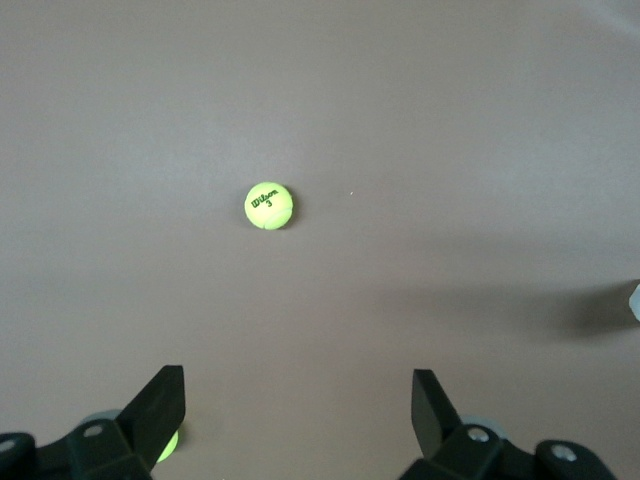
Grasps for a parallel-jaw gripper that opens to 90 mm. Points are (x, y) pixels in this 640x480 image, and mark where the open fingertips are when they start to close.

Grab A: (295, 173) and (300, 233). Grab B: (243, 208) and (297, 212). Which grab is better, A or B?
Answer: B

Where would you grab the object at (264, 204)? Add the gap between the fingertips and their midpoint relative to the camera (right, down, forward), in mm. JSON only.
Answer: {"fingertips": [[267, 175], [273, 235]], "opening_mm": 87, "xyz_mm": [-77, -56, 569]}

